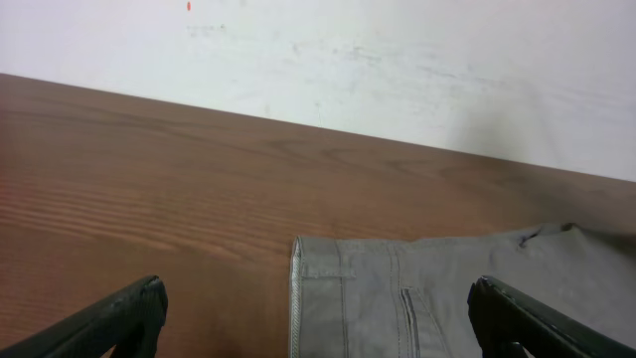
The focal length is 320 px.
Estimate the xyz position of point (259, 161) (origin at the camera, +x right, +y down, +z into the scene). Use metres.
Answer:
(-0.085, -0.026, 0.460)

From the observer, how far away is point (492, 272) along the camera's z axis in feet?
1.172

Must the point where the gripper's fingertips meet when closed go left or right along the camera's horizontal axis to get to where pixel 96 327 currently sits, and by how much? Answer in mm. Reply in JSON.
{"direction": "left", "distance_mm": 45}

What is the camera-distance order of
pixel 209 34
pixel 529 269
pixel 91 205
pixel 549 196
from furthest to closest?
pixel 549 196, pixel 209 34, pixel 529 269, pixel 91 205

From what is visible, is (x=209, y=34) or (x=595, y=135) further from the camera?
(x=595, y=135)

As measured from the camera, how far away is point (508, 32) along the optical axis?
20.37 inches

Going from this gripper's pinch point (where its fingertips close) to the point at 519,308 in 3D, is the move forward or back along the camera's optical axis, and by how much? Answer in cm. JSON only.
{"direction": "back", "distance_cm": 2.1}

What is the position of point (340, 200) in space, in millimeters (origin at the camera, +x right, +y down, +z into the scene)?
(26, 27, 421)

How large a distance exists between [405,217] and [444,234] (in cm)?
5.1

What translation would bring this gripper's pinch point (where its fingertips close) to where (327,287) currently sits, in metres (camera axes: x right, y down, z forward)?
(0.008, 0.067, 0.205)

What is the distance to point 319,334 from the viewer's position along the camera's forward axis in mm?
260

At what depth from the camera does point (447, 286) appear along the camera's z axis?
326 millimetres

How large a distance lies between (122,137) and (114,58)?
16.3 centimetres

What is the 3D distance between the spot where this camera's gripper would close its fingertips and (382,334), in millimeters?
205

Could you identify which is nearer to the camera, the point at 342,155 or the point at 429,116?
the point at 342,155

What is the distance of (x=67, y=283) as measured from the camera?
0.254 meters

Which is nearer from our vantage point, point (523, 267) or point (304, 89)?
point (523, 267)

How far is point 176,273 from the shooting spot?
281 mm

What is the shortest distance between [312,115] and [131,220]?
0.348 meters

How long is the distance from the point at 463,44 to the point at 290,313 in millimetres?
493

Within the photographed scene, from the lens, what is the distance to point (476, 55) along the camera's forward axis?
21.02 inches

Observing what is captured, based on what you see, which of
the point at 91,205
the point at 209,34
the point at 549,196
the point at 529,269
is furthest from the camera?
the point at 549,196

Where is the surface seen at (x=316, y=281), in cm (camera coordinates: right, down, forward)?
(-0.3, 9.6, 30.3)

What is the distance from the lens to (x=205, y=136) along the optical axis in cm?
49.0

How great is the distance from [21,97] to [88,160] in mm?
217

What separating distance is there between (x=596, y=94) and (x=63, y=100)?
91.0cm

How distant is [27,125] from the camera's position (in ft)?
1.395
